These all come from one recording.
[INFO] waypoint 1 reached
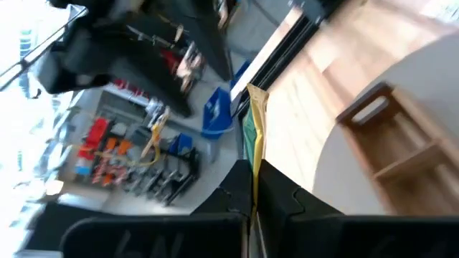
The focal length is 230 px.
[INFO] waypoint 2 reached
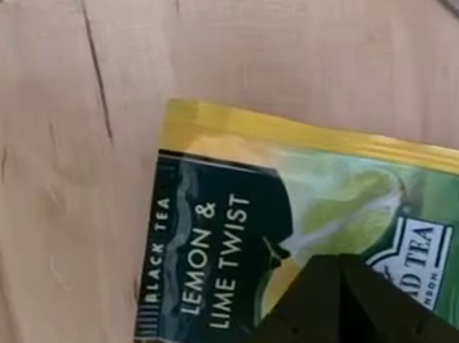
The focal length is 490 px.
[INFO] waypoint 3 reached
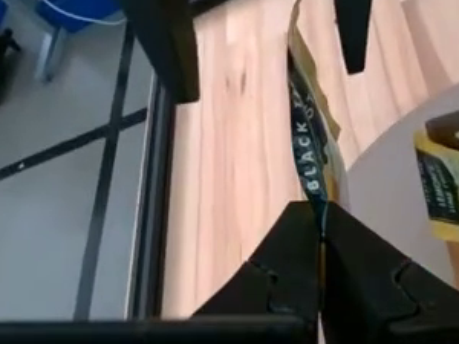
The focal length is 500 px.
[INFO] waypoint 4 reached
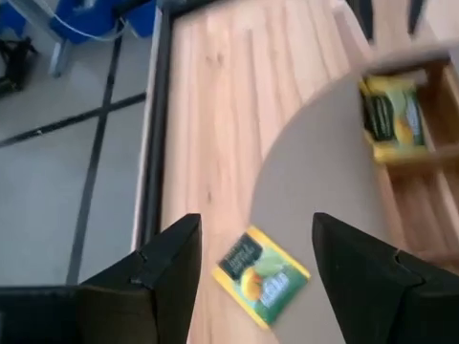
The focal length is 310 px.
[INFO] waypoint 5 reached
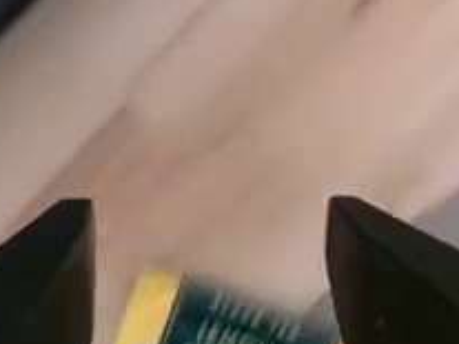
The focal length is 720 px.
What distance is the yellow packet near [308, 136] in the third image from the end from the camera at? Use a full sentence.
The estimated depth of the yellow packet near [308, 136] in the third image from the end from the camera is 106 millimeters.
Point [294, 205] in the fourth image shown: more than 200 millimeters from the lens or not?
Yes
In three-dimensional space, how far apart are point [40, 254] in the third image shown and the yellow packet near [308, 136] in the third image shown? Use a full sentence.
Point [40, 254] in the third image shown and the yellow packet near [308, 136] in the third image shown are 2011 millimeters apart.
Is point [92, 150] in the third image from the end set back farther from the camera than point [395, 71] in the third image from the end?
Yes
